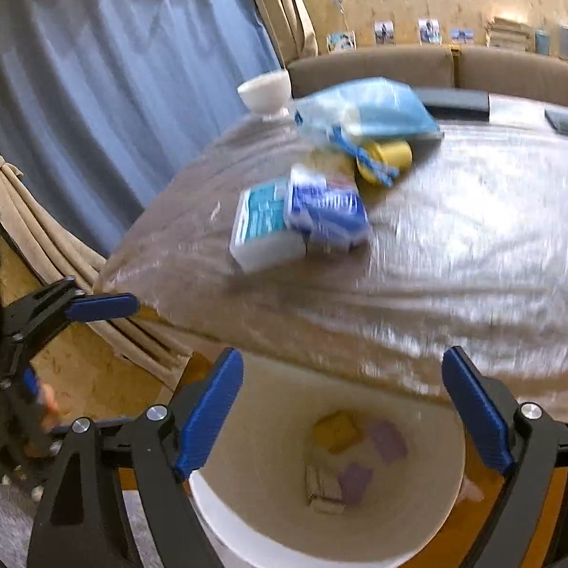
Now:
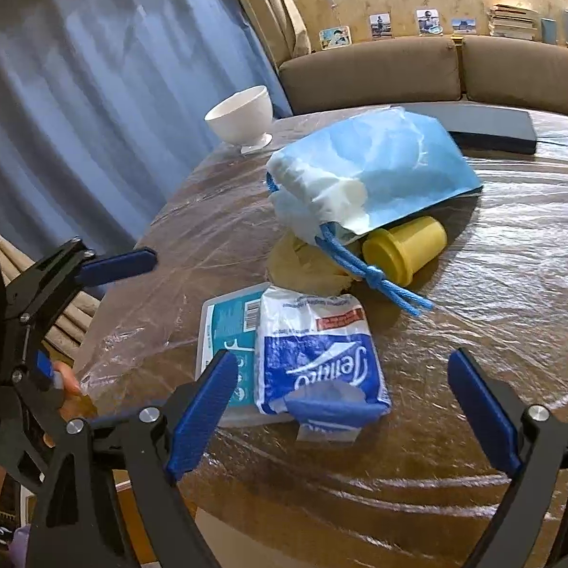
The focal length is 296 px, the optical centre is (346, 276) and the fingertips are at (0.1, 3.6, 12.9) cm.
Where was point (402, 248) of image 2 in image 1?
[382, 151]
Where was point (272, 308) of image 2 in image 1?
[298, 174]
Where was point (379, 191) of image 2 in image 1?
[368, 117]
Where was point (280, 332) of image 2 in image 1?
[303, 184]
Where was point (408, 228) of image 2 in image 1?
[387, 144]
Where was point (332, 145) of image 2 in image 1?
[340, 93]
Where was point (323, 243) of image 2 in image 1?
[333, 137]
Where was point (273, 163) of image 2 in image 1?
[302, 104]
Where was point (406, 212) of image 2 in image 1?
[385, 131]
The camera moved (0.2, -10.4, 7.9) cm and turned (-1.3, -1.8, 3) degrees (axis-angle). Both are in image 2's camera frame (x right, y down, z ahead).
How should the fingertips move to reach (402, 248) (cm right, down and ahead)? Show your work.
Same point in image 1: (382, 151)
Lens distortion: too large to triangulate
Estimated depth ≈ 16.7 cm
Right of the camera = (x − centre x) × depth ÷ focal length = (402 − 346) × 16.7 ÷ 296 = 3.2 cm
Down from the camera = (y − centre y) × depth ÷ focal length = (248 − 276) × 16.7 ÷ 296 = -1.6 cm
From the fingertips = (right, down, depth) − fingertips = (3.2, -1.6, 16.7) − (0.1, 3.6, 12.9) = (3.1, -5.2, 3.8) cm
If I closed now, would that point be between the fingertips? no
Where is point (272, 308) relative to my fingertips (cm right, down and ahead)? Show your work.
Same point in image 1: (298, 174)
Lens distortion: small
Without the rotation = (298, 174) rotated by (1.3, 1.8, -3) degrees = (302, 169)
Parallax in y = 169 − 308 = -139 px
Pixels from centre = 169 − 276 = -107 px
Depth = (focal length × move down − pixels from centre × move ahead) ÷ parallax = (296 × (-10.4) − (-107) × 7.9) ÷ (-139) = (-3078.4 − (-845.3)) ÷ (-139) = -2233.1 ÷ (-139) = 16.1 cm
Right of the camera ≈ -4.2 cm
Down from the camera ≈ 1.8 cm
From the fingertips = (right, down, depth) − fingertips = (-4.2, 1.8, 16.1) − (0.1, 3.6, 12.9) = (-4.3, -1.8, 3.2) cm
If I closed now, would that point be between the fingertips? no
